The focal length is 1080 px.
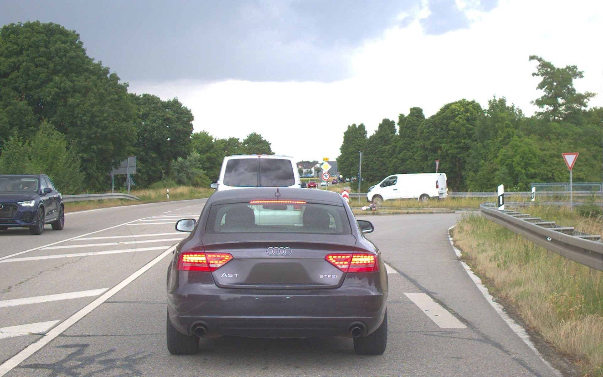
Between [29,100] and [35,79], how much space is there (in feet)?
4.68

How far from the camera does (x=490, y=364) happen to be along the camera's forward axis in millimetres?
8715

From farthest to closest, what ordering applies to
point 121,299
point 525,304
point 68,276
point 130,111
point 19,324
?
point 130,111, point 68,276, point 121,299, point 525,304, point 19,324

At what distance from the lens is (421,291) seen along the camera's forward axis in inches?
563

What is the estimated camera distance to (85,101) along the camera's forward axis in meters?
69.4

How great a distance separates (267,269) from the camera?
26.6ft

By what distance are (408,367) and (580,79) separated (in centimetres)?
6860

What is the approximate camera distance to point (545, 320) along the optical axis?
10784mm

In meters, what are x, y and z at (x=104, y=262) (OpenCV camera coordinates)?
(-3.41, 1.35, 18.80)

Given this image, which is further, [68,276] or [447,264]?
[447,264]

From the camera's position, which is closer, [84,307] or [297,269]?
[297,269]

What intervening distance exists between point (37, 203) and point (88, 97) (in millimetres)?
42829

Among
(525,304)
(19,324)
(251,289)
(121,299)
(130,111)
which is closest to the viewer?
(251,289)

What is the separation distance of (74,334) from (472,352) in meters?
3.77

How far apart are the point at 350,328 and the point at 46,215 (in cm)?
2108

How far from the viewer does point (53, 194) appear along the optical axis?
95.1ft

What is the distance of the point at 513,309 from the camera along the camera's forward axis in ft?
40.2

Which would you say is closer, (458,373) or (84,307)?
(458,373)

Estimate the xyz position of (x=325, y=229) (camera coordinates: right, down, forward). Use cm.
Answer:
(21, 37, 887)

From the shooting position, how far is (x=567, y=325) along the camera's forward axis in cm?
997

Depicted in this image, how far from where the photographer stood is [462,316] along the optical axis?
38.9ft

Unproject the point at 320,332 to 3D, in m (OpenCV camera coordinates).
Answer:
(0.16, 1.10, 8.08)

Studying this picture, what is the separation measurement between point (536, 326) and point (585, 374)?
248 centimetres
